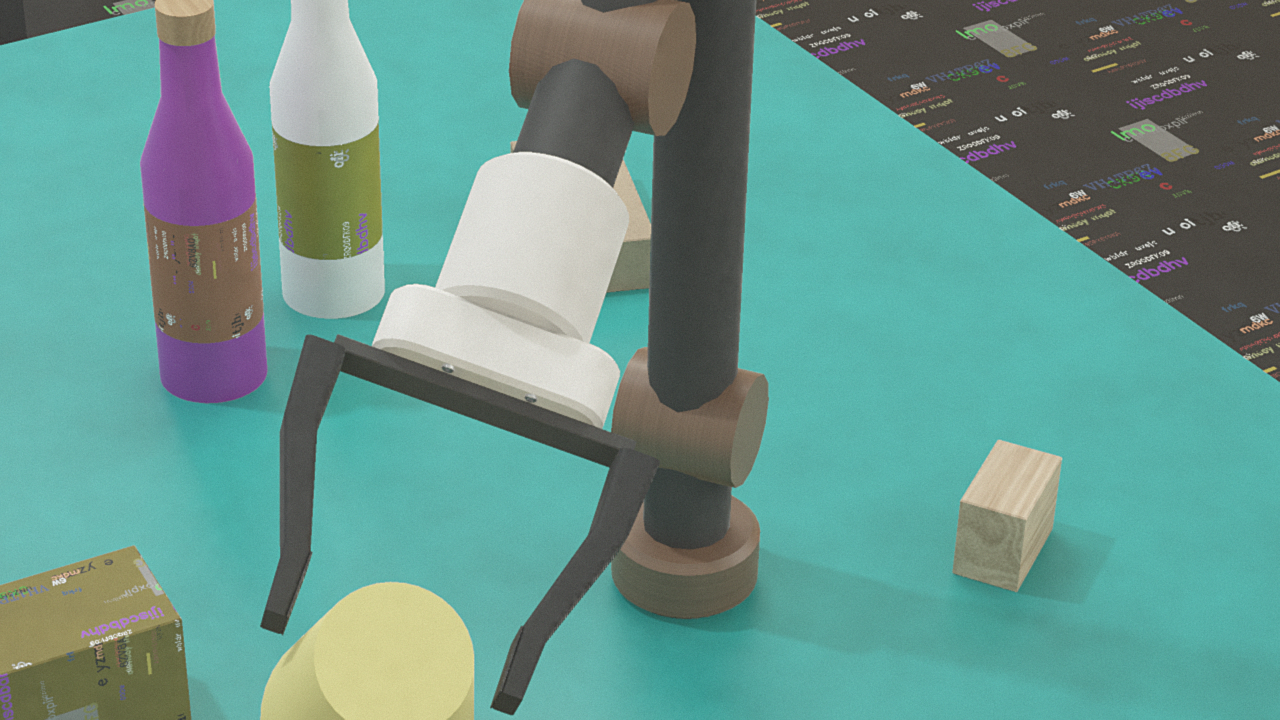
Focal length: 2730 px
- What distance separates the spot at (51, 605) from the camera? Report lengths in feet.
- 4.1 feet
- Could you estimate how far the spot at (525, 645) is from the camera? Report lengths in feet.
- 3.3 feet
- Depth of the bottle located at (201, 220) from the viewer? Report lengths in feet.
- 4.7 feet
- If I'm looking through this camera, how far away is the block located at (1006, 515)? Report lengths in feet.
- 4.5 feet
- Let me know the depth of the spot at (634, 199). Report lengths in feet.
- 5.4 feet
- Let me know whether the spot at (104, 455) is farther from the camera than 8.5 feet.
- no
